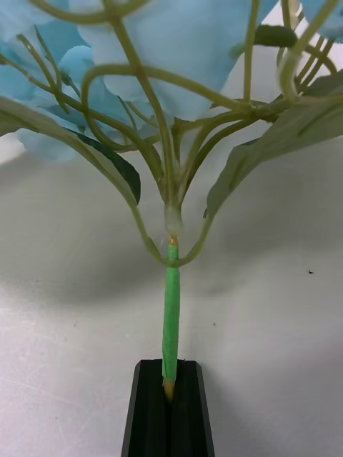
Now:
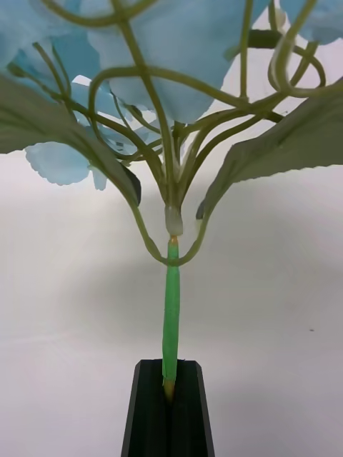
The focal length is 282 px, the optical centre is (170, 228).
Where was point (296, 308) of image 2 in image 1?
[278, 238]
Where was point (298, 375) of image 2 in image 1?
[296, 360]
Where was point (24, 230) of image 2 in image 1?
out of view
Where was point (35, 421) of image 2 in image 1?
out of view
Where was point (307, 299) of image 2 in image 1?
[296, 219]
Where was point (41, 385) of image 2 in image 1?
out of view
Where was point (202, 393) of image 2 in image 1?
on the gripper
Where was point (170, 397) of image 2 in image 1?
on the gripper
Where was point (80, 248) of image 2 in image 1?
out of view
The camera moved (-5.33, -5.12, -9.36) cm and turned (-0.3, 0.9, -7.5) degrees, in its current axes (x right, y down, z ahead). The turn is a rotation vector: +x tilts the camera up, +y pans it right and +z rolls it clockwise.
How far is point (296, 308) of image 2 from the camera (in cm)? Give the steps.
In image 1: (278, 238)
Lens distortion: small
Corrected for the turn = (278, 238) rotated by (0.3, -0.9, 7.5) degrees = (271, 250)
Disparity in y = 250 − 308 = -58 px
Pixels from centre = 250 − 228 = 22 px
Depth = (focal length × move down − pixels from centre × move ahead) ÷ disparity = (282 × (-5.12) − 22 × (-9.36)) ÷ (-58) = (-1443.84 − (-205.92)) ÷ (-58) = -1237.92 ÷ (-58) = 21.3 cm
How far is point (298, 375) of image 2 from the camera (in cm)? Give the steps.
In image 1: (296, 360)
Lens distortion: small
Corrected for the turn = (296, 360) rotated by (0.3, -0.9, 7.5) degrees = (272, 372)
Disparity in x = 272 − 298 = -26 px
Pixels from centre = 272 − 170 = 102 px
Depth = (focal length × move right − pixels from centre × move ahead) ÷ disparity = (282 × (-5.33) − 102 × (-9.36)) ÷ (-26) = (-1503.06 − (-954.72)) ÷ (-26) = -548.34 ÷ (-26) = 21.1 cm
